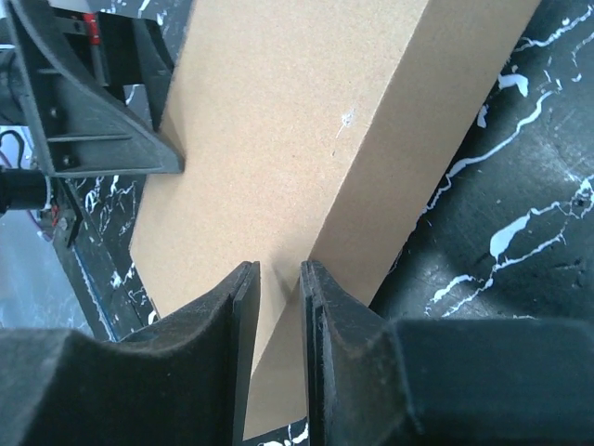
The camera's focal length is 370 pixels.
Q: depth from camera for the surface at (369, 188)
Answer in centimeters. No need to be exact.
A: 15 cm
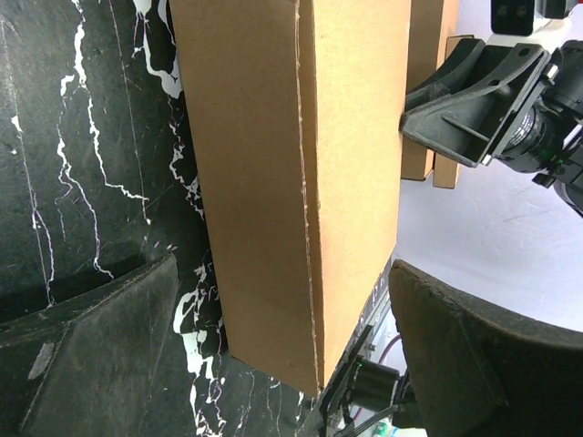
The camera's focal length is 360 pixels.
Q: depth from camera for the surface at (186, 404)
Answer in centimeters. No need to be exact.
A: 19 cm
